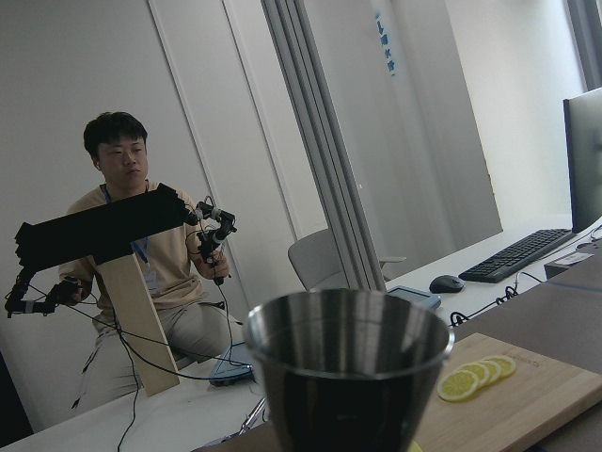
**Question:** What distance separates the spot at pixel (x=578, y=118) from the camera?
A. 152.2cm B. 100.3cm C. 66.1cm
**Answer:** B

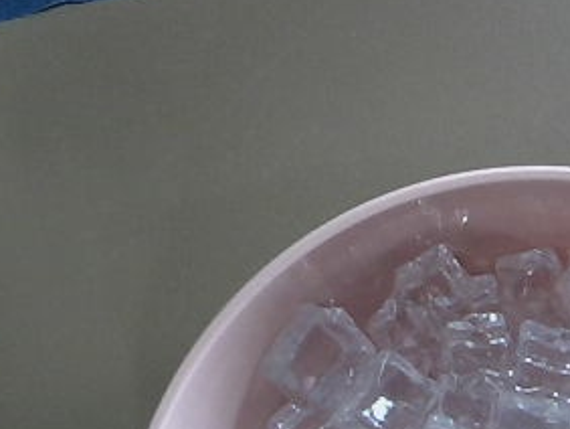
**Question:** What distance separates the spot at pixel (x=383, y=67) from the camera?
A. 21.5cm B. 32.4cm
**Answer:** B

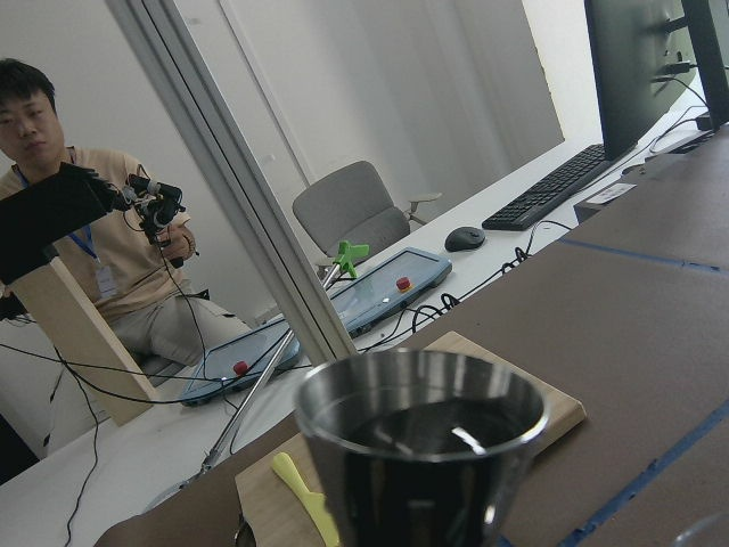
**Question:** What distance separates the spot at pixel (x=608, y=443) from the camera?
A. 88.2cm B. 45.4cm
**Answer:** B

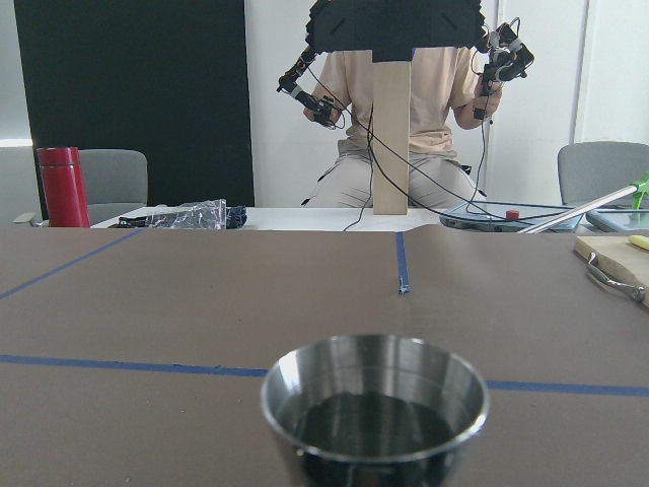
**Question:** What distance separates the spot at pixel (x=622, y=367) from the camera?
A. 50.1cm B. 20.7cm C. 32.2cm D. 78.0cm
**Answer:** C

